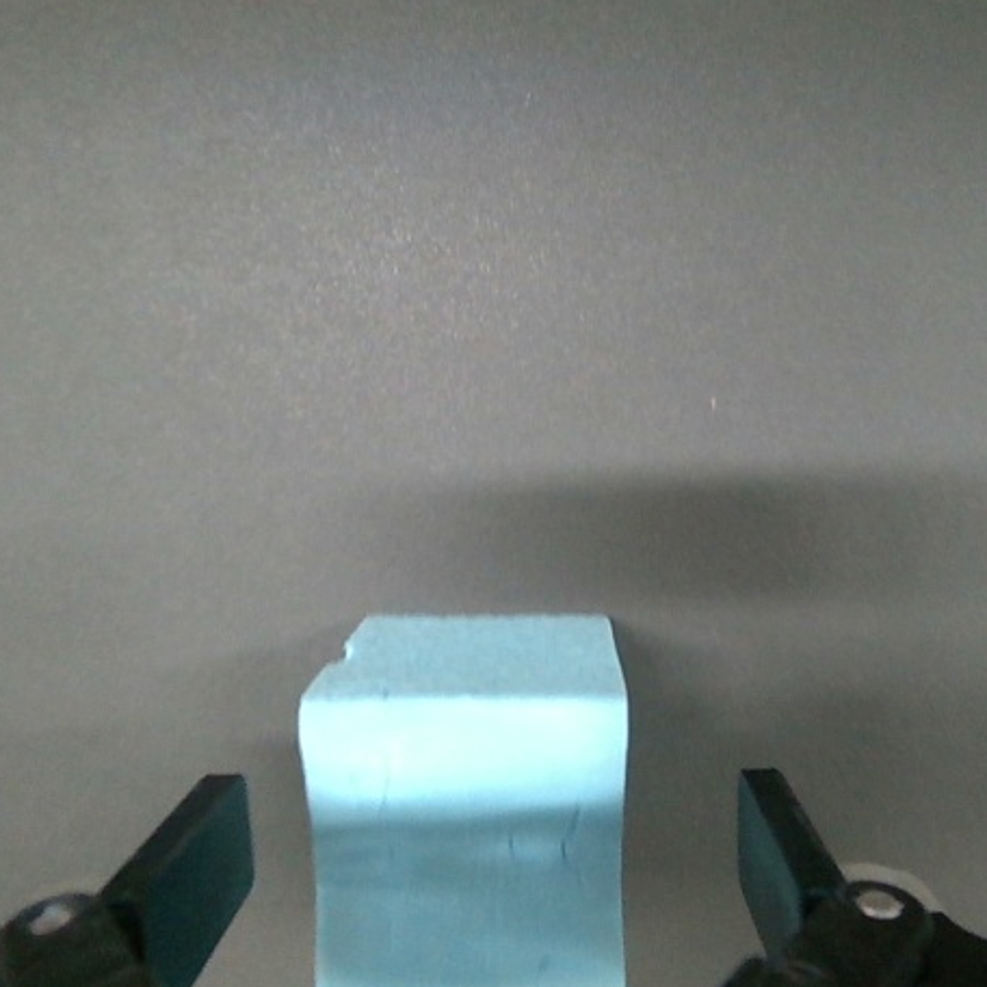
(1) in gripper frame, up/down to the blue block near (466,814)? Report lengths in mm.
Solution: Up 12 millimetres.
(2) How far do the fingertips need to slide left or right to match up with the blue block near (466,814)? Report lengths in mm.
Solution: Left 4 millimetres.
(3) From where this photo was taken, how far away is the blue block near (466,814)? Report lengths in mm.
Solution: 142 millimetres.
